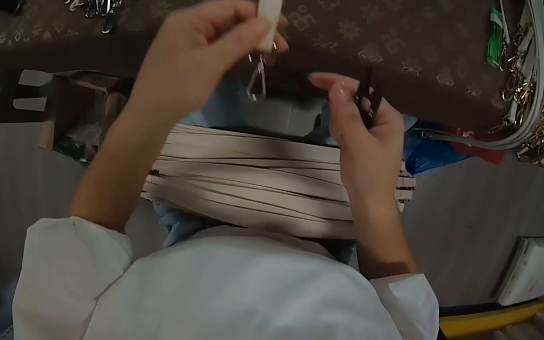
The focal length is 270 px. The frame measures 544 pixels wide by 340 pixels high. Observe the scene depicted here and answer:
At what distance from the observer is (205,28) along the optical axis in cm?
16.1

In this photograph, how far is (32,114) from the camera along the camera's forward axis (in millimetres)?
701

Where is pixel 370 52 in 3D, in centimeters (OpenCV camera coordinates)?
(9.8, -11.2, 23.4)

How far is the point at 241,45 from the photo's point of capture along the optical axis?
0.168 m

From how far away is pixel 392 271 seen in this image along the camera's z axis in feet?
0.920

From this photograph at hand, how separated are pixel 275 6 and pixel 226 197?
258 millimetres

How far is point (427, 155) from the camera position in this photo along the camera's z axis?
0.941 meters

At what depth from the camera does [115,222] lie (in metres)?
0.261

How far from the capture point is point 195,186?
1.227ft

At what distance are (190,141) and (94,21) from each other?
23.0 cm

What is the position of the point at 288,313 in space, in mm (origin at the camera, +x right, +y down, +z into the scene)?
(17, 121, 209)

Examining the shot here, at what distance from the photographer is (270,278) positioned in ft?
0.749

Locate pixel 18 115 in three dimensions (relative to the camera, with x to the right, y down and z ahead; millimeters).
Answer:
(-872, -191, 626)

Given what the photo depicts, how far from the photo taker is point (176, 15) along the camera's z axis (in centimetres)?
15.1
